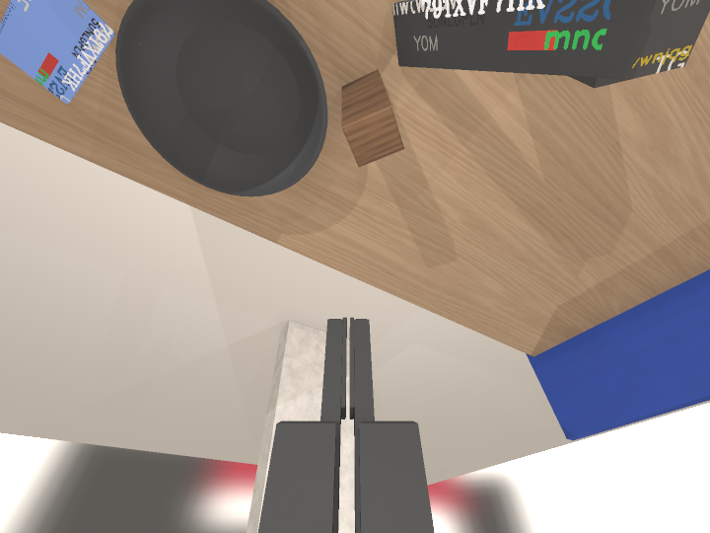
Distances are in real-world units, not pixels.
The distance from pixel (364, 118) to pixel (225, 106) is 152 mm.
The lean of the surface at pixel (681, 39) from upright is 90°.
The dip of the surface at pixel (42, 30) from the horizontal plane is 0°.
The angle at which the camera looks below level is 46°.
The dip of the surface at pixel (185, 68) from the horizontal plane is 0°.
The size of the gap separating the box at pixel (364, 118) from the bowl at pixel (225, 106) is 12 mm.
